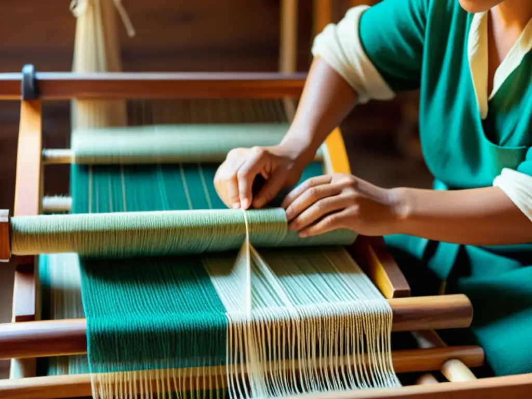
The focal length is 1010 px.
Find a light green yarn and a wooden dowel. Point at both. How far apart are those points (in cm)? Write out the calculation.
Light green yarn: pixel (160, 231), depth ≈ 136.8 cm
Wooden dowel: pixel (124, 159), depth ≈ 164.0 cm
Offset in the image plane ≈ 13.9 cm
Depth offset = 164.0 − 136.8 = 27.2 cm
Distance = √(offset in the image plane² + depth offset²) = √(13.9² + 27.2²) = 30.5 cm
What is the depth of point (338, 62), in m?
1.640
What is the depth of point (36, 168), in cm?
154.1
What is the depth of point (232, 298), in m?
1.347
